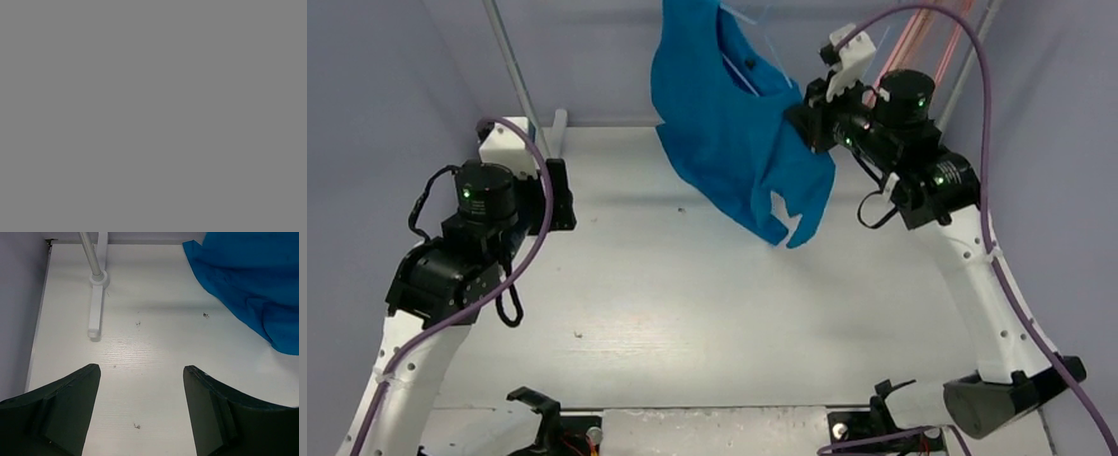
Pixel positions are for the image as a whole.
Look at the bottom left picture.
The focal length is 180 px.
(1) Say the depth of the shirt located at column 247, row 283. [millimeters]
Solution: Its depth is about 524 mm.
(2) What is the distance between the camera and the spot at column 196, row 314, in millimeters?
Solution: 534 mm from the camera.
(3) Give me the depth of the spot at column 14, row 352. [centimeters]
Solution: Approximately 47.1 cm.
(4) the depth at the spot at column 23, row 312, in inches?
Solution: Its depth is about 19.9 in.
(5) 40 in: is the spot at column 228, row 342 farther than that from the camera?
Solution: no
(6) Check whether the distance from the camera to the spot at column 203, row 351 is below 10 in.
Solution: no
